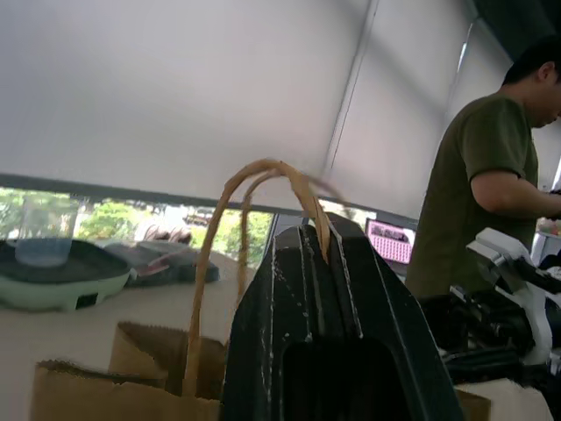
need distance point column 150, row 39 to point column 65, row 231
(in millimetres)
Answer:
Straight line: 528 mm.
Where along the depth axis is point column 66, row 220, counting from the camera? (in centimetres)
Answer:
The depth is 53.2 cm.
